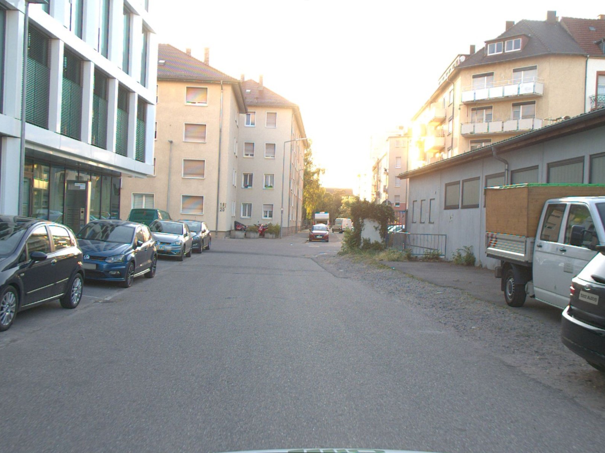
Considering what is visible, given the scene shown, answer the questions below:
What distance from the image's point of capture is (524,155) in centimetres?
1788

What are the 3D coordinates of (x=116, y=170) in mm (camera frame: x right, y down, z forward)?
(-8007, -2300, 26274)

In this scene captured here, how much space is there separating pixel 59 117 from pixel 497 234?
14726 mm

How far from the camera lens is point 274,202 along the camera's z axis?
6545cm

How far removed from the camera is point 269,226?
54381 millimetres

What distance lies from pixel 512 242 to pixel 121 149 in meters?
19.9

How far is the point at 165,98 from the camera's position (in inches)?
1911

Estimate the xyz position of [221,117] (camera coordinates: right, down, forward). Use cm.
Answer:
(-652, -831, 4878)

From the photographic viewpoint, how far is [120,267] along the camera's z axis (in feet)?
45.1

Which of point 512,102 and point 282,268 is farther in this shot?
point 512,102

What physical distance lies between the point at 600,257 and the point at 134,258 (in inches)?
421

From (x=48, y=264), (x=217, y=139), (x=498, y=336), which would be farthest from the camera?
(x=217, y=139)

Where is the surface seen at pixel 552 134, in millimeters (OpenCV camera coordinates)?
(6325, -2211, 15407)

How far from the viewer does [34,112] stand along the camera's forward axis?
18.9 m

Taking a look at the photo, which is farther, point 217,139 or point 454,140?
point 454,140

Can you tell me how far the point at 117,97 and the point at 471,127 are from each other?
1431 inches

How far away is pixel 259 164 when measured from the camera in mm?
65473

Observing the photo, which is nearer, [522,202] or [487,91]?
[522,202]

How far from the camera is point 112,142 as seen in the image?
2520cm

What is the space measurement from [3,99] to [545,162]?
49.6ft

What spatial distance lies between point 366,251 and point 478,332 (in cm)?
2067

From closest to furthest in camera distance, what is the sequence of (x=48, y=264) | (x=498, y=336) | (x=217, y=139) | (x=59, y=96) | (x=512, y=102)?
1. (x=498, y=336)
2. (x=48, y=264)
3. (x=59, y=96)
4. (x=217, y=139)
5. (x=512, y=102)

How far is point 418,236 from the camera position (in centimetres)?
2913
